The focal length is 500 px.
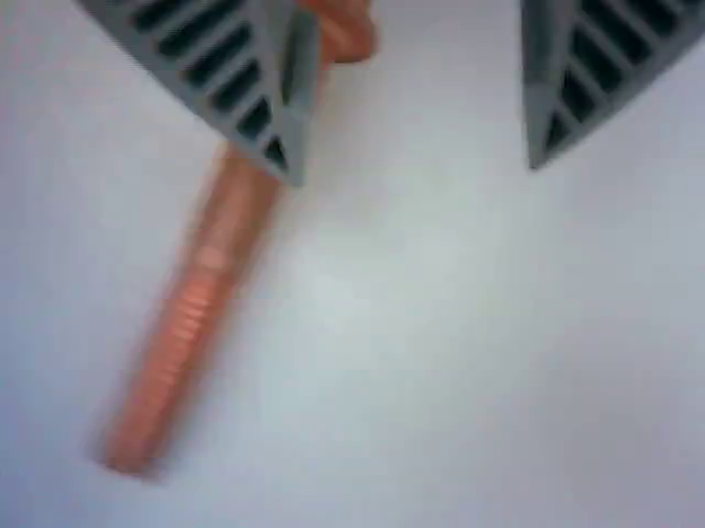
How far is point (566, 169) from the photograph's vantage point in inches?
5.87

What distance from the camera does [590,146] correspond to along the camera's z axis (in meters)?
0.145

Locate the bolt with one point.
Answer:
(187, 330)
